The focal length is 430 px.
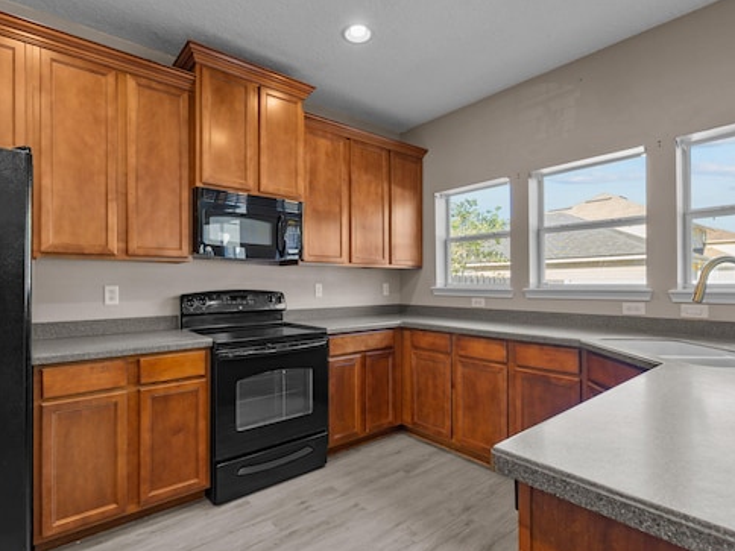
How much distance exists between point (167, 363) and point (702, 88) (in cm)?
337

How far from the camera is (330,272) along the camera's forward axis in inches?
149

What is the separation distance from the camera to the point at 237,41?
2.72 metres

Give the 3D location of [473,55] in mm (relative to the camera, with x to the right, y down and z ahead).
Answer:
(700, -1471, 2929)

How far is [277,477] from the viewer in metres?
2.59

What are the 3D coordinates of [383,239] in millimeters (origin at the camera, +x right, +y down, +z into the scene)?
(136, -324, 3863)

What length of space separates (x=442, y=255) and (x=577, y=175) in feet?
4.39

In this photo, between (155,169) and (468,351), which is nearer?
(155,169)

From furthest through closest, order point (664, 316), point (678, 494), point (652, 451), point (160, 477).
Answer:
point (664, 316) → point (160, 477) → point (652, 451) → point (678, 494)

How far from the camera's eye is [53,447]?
1.89 metres

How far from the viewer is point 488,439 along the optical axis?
2923 millimetres

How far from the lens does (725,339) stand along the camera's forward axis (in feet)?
7.91

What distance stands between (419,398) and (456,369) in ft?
1.51

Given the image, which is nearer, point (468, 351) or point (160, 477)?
point (160, 477)

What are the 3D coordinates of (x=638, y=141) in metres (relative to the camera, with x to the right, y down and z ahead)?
(1.71, -0.84, 2.79)

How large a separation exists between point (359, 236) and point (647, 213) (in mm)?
2040

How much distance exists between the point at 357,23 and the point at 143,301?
2182 millimetres

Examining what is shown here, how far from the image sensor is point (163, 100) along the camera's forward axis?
8.30 feet

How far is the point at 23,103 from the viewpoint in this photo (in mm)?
2062

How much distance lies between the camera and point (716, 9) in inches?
98.6

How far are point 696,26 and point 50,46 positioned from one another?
3.54 m

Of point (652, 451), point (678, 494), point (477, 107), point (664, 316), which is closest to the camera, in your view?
point (678, 494)

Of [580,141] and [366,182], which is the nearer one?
[580,141]
